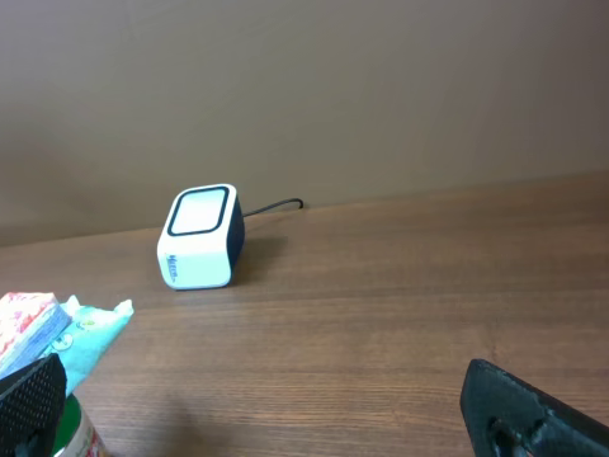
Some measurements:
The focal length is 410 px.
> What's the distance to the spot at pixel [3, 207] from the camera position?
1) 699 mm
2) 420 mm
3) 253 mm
1) 699 mm
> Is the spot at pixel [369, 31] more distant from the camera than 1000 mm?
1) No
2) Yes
1) No
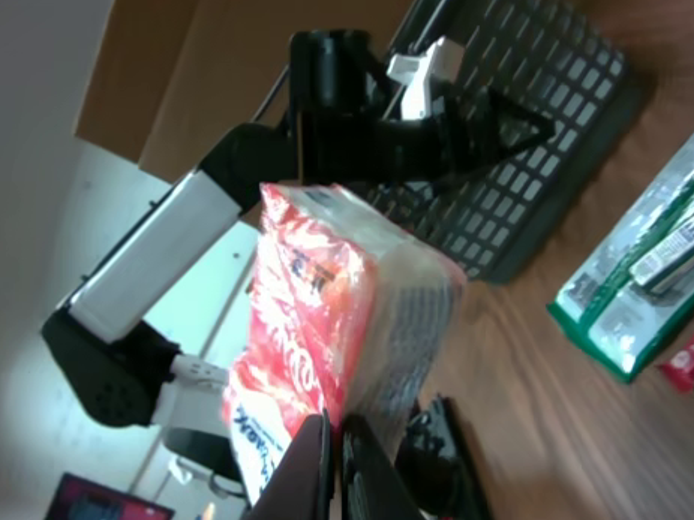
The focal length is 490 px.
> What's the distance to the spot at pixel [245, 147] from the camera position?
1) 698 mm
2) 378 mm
2) 378 mm
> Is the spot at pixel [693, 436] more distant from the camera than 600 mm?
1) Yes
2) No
2) No
